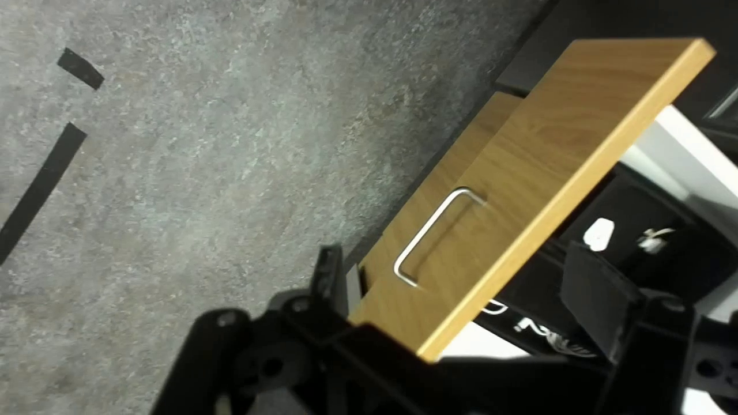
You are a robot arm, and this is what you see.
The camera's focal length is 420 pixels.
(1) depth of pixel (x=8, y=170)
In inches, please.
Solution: Roughly 43.8 in.
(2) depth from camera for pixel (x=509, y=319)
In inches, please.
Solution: Roughly 23.0 in.
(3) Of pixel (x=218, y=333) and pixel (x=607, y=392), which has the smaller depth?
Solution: Pixel (x=607, y=392).
